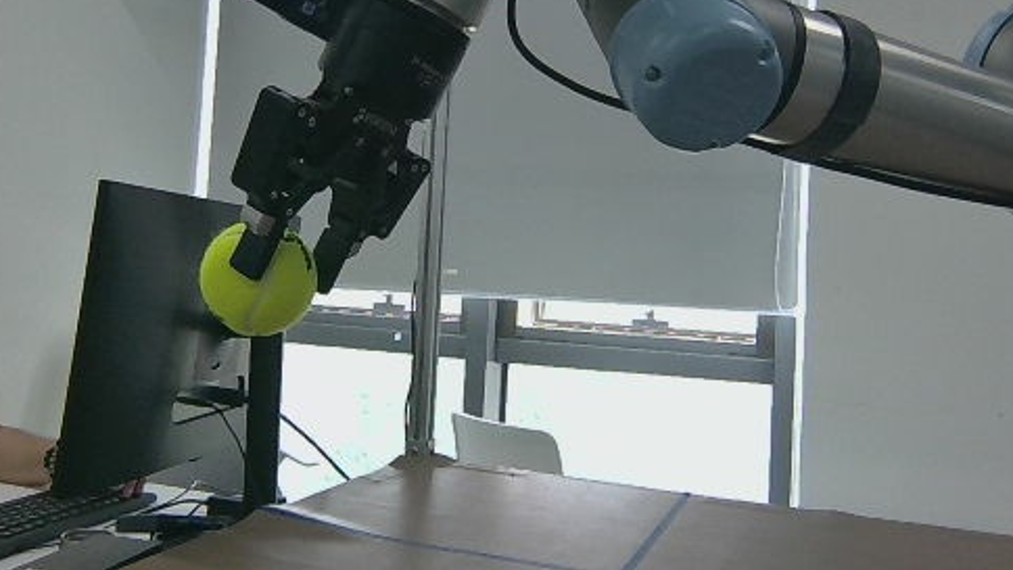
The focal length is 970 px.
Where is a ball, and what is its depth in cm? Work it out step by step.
Location: (266, 305)
Opposite edges: (199, 279), (316, 279)
Span in the image = 316 - 199 = 117 px
Actual span ≈ 6.6 cm
Depth = focal length × actual span / span in the image = 970 × 6.6 / 117 = 54.7 cm
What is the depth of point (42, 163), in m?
2.300
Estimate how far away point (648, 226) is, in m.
2.529
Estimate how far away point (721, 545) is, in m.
1.029
